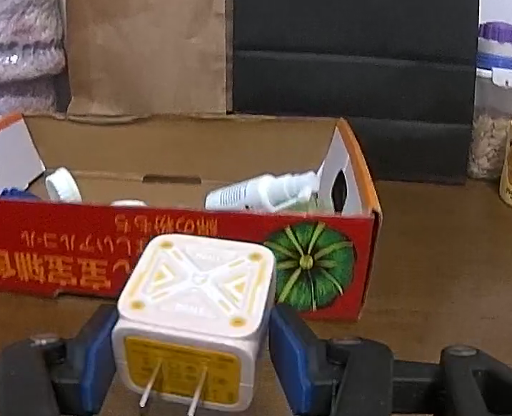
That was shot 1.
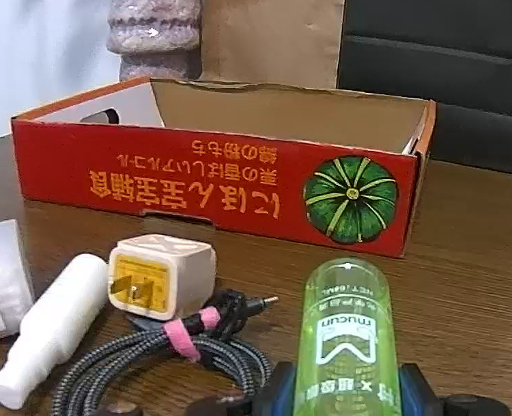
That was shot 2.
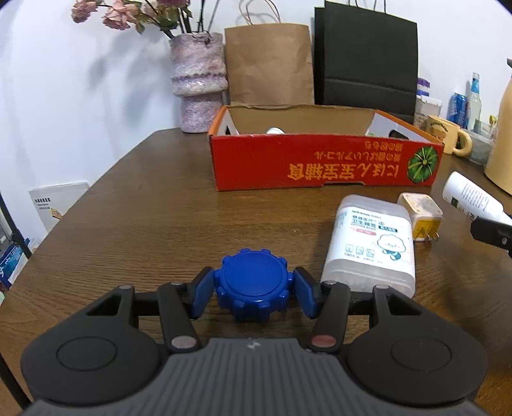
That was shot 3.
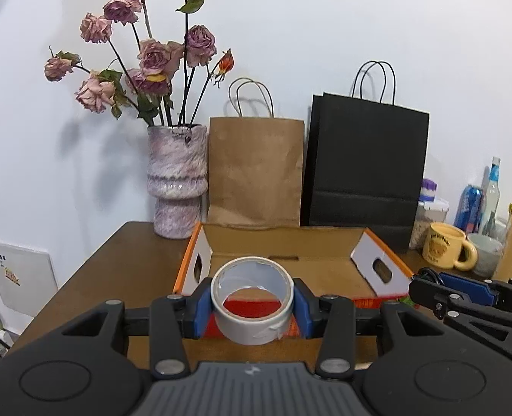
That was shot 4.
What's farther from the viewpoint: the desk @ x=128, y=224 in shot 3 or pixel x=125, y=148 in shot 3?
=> pixel x=125, y=148 in shot 3
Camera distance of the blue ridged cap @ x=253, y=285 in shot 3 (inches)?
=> roughly 5.4 inches
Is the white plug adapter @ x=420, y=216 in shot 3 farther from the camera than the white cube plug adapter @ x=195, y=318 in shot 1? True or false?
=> true
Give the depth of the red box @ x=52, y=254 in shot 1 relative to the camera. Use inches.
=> roughly 12.1 inches
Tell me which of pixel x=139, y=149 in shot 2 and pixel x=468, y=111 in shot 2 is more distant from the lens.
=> pixel x=468, y=111 in shot 2
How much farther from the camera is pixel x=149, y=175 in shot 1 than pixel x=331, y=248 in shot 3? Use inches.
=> 15.0 inches
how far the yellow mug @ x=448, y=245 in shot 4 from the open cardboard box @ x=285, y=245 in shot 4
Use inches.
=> roughly 14.3 inches
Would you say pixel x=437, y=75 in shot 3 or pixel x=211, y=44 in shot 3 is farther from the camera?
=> pixel x=437, y=75 in shot 3
